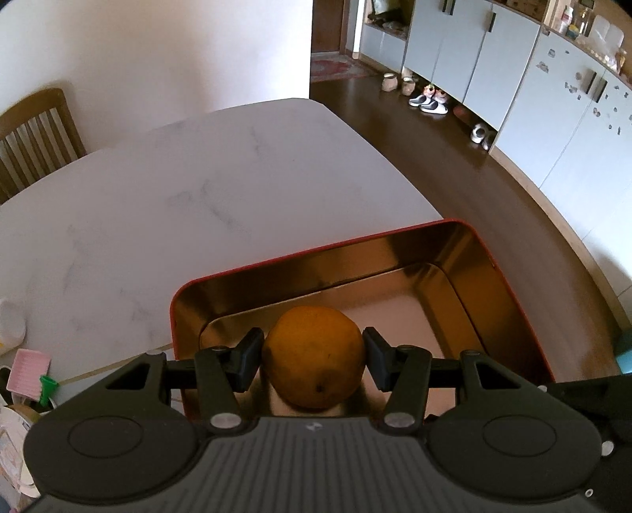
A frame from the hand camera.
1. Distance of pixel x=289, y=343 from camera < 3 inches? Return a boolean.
false
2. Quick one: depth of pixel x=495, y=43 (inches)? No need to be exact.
43 inches
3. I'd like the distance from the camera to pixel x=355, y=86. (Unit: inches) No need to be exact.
78 inches
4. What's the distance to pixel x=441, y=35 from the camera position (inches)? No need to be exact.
55 inches
